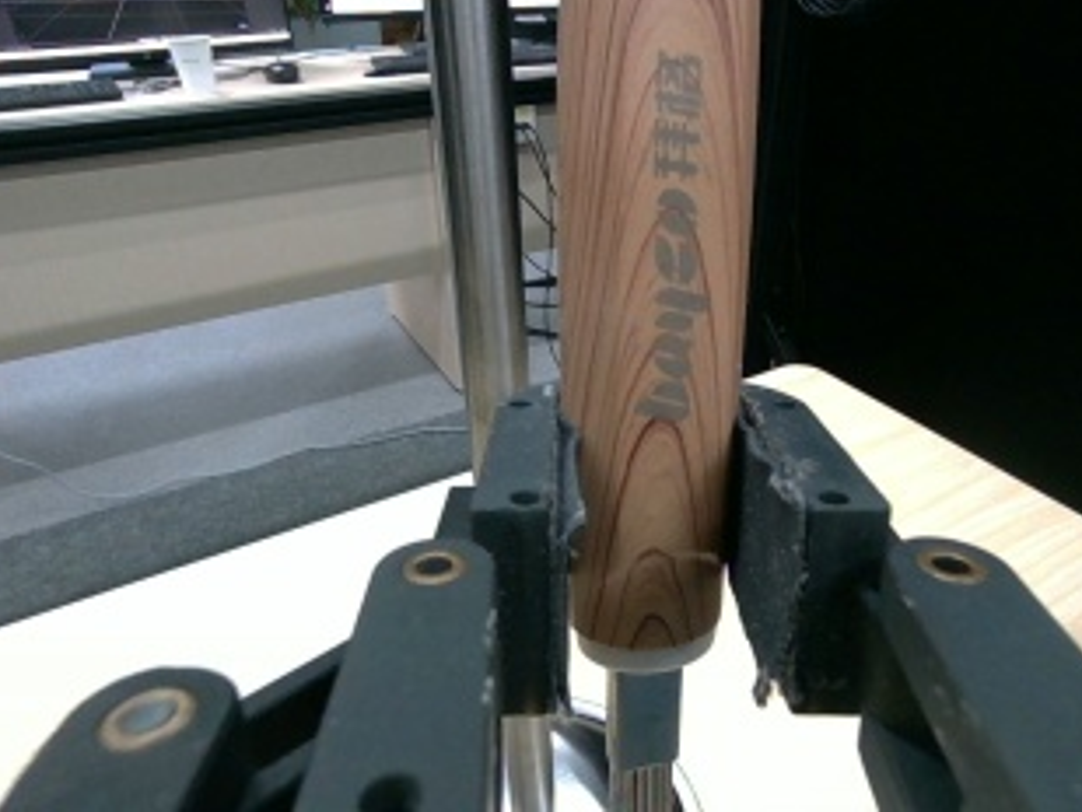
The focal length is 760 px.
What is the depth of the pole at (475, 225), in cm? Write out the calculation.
True size ≈ 1.7 cm
Endpoints: (448, 227), (517, 223)
Apparent size = √((517 - 448)² + (227 - 223)²) = 69 px
Distance from the camera = focal length × true size / apparent size = 760 × 1.7 / 69 = 18.7 cm
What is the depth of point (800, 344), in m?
1.59
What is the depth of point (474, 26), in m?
0.16
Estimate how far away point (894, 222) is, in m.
1.26
